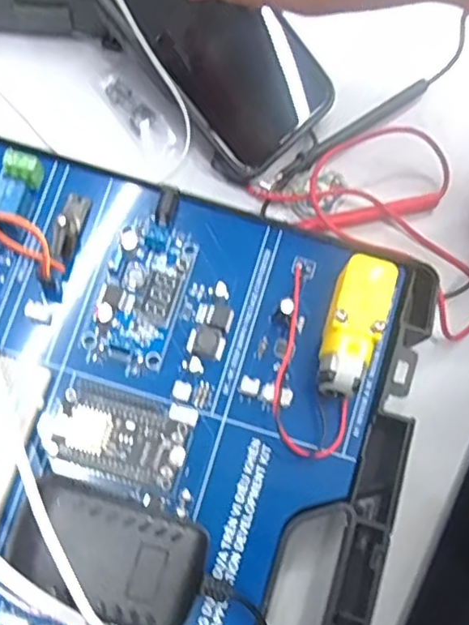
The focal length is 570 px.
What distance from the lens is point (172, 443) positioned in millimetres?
244

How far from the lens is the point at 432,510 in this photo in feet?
0.973

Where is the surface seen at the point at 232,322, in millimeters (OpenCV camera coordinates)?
(-2, 8, 281)

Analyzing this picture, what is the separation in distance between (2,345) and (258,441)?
0.129 metres

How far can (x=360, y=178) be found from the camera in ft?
1.210

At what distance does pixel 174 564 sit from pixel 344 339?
124mm

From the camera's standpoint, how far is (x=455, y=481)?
29.9 cm

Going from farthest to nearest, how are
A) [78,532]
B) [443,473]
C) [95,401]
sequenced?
[443,473]
[95,401]
[78,532]

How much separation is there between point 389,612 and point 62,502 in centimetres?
17.8

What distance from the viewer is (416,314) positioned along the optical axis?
0.296m

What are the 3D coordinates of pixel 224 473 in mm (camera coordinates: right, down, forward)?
(-5, 76, 257)

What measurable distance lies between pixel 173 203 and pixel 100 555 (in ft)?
0.556

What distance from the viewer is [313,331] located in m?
0.288

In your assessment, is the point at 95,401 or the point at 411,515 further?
the point at 411,515

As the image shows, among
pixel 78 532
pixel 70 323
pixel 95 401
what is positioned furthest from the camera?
pixel 70 323

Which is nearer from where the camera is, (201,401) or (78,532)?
(78,532)

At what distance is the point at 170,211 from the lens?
0.291 metres

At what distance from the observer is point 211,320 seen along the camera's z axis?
0.904 feet

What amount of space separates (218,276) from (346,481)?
0.115 metres

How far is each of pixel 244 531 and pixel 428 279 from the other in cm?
15.3

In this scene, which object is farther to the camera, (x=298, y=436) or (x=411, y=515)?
(x=411, y=515)

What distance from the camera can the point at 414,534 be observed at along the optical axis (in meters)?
0.293

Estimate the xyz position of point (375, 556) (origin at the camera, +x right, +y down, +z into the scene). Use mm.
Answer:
(63, 112, 250)
